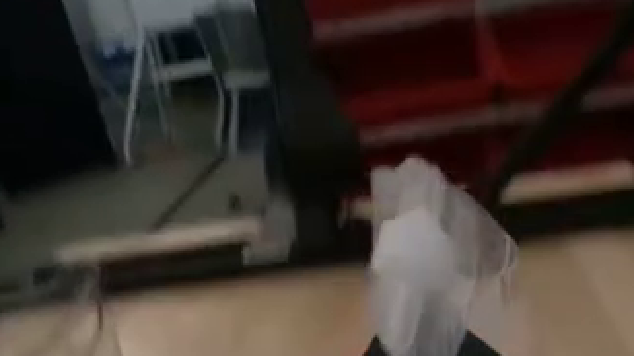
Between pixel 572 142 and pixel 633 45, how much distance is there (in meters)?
1.415

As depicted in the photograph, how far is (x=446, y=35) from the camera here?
185.9 cm

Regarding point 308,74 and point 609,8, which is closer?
point 308,74

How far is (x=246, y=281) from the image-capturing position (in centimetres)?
64.6

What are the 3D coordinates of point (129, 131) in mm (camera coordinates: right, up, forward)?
(-1422, 346, 4989)

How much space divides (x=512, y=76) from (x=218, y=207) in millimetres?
2048

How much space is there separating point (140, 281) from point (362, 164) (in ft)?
0.872

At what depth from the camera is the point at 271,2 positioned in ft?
1.882

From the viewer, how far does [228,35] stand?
313.2 cm

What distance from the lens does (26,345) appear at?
0.610 metres

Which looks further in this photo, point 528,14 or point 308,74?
point 528,14

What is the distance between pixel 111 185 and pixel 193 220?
138.0 cm

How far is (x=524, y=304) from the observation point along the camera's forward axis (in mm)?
490

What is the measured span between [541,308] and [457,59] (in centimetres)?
148.8

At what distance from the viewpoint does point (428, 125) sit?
188.1 centimetres

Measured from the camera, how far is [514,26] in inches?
73.80

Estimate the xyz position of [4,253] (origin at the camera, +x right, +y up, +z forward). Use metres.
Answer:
(-1.670, -0.414, 3.489)

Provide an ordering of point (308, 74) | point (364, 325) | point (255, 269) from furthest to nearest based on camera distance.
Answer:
point (255, 269) > point (308, 74) > point (364, 325)

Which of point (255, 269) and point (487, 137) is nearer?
point (255, 269)

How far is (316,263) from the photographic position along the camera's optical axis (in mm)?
639

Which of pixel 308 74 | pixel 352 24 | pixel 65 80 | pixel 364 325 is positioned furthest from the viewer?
pixel 65 80

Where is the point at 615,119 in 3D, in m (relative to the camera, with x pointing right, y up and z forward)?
(0.895, 0.176, 1.837)

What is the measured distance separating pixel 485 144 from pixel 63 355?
1.536m
